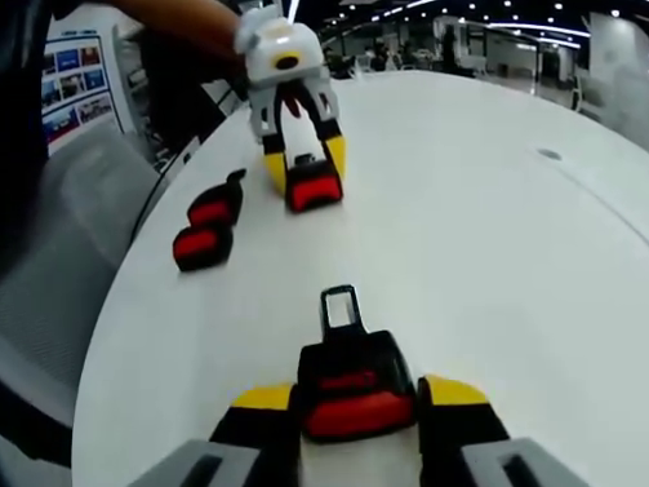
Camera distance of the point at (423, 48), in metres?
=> approx. 4.102 m
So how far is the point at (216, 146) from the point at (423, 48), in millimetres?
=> approx. 5506 mm
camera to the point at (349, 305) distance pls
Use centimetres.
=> approx. 15.8 cm
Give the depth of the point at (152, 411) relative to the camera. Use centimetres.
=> approx. 11.9 cm
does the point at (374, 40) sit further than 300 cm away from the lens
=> yes
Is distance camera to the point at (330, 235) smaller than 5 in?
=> no
